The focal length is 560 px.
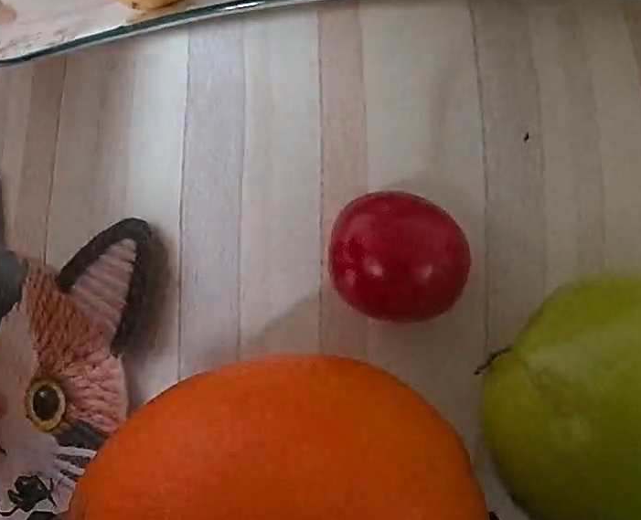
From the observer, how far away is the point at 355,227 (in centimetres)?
12.0

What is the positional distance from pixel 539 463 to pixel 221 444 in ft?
0.204

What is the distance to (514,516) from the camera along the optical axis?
0.125 meters

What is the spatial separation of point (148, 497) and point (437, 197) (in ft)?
0.314

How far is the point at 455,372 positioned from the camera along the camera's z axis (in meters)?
0.133

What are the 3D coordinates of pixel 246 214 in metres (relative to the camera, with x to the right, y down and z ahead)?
(-0.019, -0.012, 0.148)

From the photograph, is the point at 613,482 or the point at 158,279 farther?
the point at 158,279

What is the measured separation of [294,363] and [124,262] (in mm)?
75

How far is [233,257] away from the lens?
0.148 meters

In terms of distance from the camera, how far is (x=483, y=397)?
0.117 metres

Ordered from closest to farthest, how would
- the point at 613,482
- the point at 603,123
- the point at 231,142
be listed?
the point at 613,482 < the point at 603,123 < the point at 231,142

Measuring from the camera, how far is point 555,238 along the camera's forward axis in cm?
13.1

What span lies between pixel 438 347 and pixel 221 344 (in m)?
0.056

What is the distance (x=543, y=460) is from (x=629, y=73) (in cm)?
10.2

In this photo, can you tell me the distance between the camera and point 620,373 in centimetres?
9.2

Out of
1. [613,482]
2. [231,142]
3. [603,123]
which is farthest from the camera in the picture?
[231,142]

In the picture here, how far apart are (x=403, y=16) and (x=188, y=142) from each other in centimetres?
6.9

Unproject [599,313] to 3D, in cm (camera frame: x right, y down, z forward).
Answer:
(5.4, 0.8, 9.9)

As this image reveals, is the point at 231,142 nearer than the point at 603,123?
No

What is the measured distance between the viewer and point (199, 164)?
152mm

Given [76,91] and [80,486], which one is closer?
[80,486]

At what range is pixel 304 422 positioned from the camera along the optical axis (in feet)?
0.287

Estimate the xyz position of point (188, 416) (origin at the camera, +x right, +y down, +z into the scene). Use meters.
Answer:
(-0.022, 0.026, 0.090)
